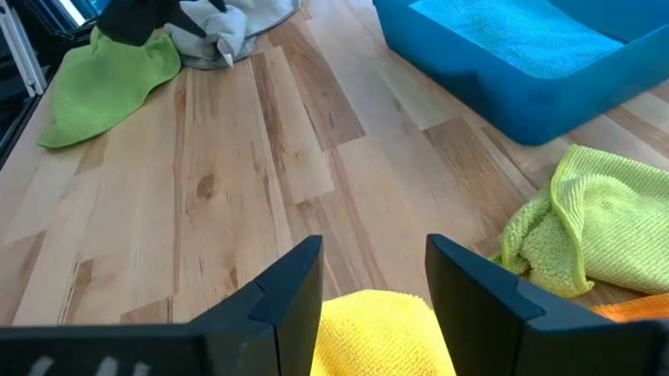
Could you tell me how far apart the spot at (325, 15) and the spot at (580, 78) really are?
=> 36.9 centimetres
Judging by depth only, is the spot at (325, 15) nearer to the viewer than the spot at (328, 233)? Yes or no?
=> no
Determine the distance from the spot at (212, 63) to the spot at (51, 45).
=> 33.9 centimetres
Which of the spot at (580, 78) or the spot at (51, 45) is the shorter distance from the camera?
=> the spot at (580, 78)
